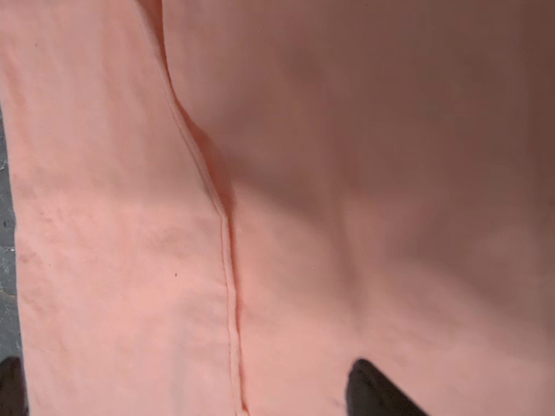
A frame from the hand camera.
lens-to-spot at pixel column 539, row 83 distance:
12.1cm.
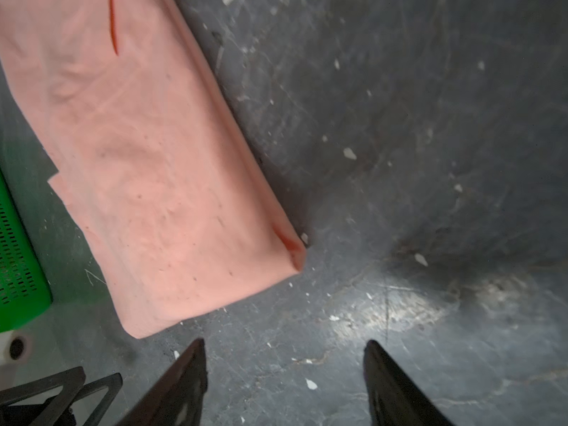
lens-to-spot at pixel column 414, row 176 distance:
10.3cm.
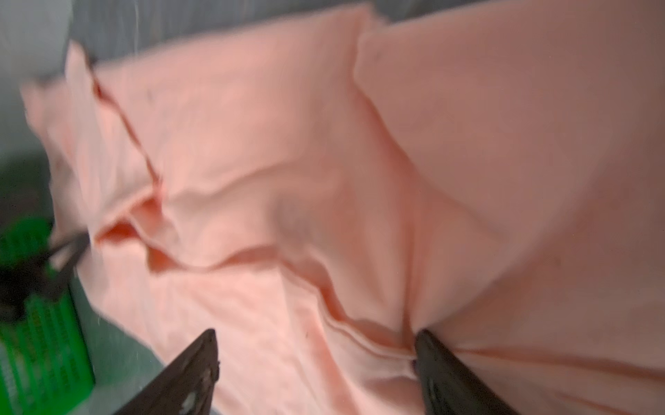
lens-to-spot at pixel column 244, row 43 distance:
11.7cm.
